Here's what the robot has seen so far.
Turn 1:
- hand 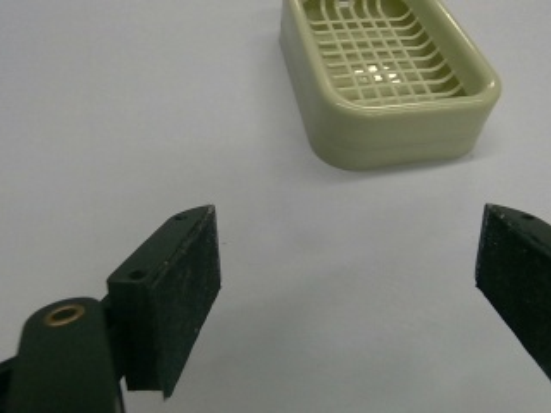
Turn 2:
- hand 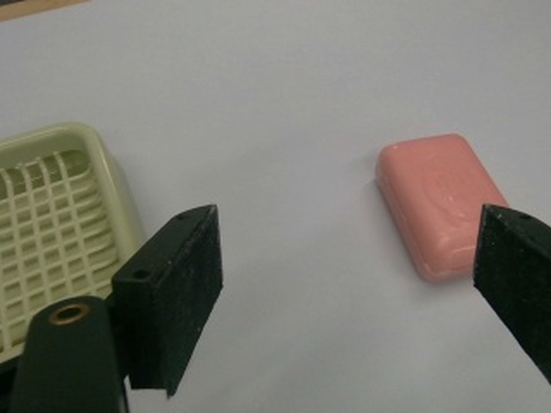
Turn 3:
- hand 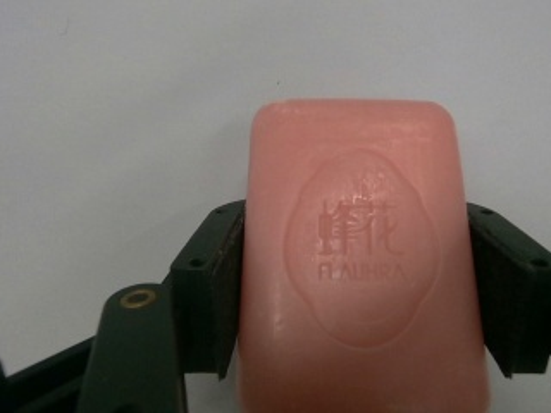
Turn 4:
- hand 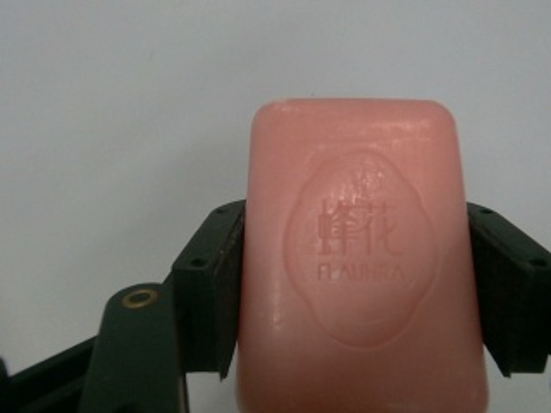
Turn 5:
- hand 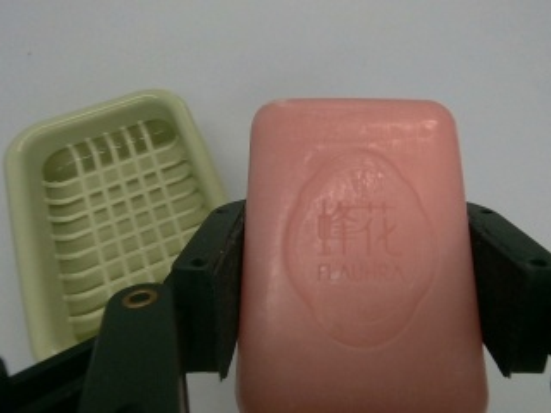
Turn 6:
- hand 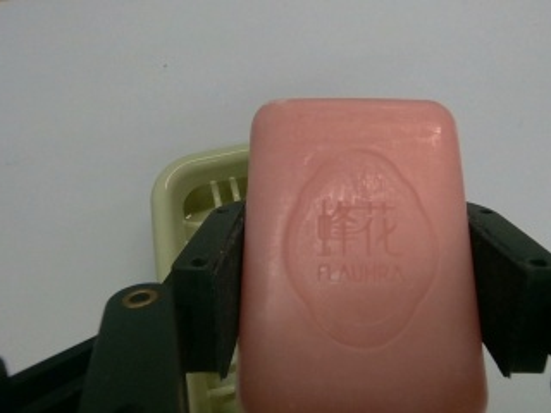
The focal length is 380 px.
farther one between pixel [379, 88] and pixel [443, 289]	pixel [379, 88]
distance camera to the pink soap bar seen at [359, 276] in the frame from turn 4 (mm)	69
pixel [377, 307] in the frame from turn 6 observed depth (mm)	66
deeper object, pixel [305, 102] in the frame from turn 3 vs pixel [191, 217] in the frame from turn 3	pixel [191, 217] in the frame from turn 3
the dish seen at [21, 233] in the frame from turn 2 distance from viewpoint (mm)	195
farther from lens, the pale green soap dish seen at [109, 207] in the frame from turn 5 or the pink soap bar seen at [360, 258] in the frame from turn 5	pale green soap dish
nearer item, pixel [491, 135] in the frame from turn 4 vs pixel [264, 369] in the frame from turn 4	pixel [264, 369] in the frame from turn 4
